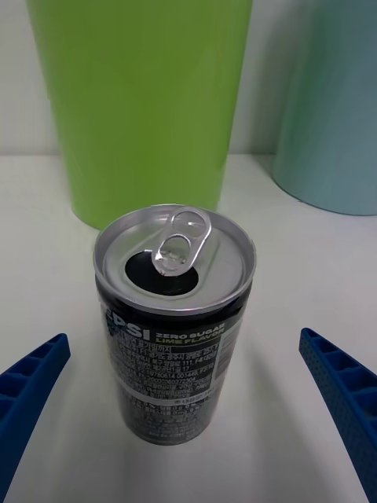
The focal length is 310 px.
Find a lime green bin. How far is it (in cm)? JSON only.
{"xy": [129, 105], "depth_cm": 19.7}
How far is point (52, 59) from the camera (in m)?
0.193
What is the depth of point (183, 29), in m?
0.174
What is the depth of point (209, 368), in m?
0.104
